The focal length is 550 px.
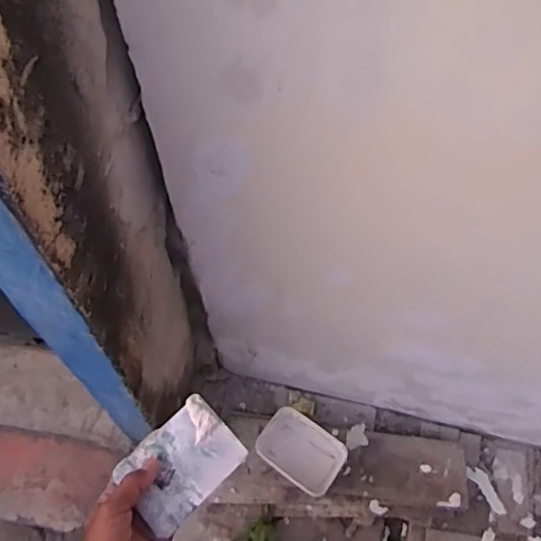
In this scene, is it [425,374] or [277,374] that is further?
[277,374]

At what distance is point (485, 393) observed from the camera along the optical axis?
1.232 metres

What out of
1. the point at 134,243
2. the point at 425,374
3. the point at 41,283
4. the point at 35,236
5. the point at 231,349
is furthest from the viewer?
the point at 231,349

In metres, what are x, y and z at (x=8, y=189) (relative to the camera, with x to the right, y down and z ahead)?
(-0.228, -0.070, 0.479)

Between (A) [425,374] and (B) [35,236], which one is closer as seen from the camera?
(B) [35,236]

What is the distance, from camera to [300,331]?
1227 mm

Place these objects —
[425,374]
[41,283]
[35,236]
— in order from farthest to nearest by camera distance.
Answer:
1. [425,374]
2. [41,283]
3. [35,236]

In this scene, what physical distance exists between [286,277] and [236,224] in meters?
0.200

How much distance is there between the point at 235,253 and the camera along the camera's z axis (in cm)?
97.2

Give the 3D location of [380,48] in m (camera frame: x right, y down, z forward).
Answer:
(0.116, -0.234, 0.575)

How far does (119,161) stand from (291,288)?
0.465 metres

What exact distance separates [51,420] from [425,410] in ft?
3.150

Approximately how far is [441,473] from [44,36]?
1.292 meters

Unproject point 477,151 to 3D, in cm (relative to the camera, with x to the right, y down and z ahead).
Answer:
(29.2, -16.8, 77.2)

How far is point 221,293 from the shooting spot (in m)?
1.109

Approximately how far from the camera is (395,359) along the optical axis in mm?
1228

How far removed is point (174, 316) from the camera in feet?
3.656

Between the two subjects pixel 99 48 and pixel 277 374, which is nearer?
pixel 99 48

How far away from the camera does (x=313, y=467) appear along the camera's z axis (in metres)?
1.418

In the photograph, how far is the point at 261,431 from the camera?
143.1cm

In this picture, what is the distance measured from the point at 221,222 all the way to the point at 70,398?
0.845m

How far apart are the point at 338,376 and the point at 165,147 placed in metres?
0.808

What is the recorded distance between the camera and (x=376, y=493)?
1360mm
